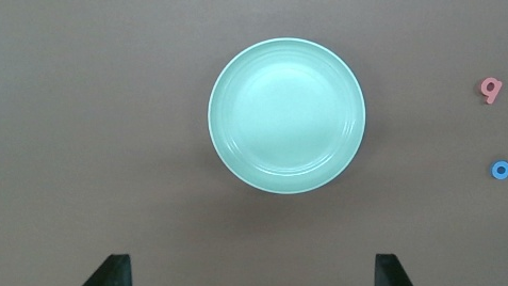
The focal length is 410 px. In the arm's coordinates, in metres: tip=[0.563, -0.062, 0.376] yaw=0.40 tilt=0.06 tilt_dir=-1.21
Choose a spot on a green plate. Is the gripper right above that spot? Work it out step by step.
Green plate: pixel (285, 115)
Where the gripper would land: (273, 112)
Gap right in the image ≈ 0.016 m
Gap up in the image ≈ -0.005 m
Image right, in the arm's axes = (cos(yaw), sin(yaw)) = (cos(0.40), sin(0.40)) = (0.921, 0.389)
Image up, in the arm's axes = (-sin(yaw), cos(yaw)) = (-0.389, 0.921)
Move = gap right × image right + gap up × image up = 0.016 × (0.921, 0.389) + (-0.005) × (-0.389, 0.921) = (0.017, 0.002) m
New position = tip + move = (0.563, -0.062) + (0.017, 0.002) = (0.580, -0.060) m
Distance to move = √(0.017² + 0.002²) = 0.017 m
Lined up (within 0.02 m)? 0.017 < 0.02, so yes
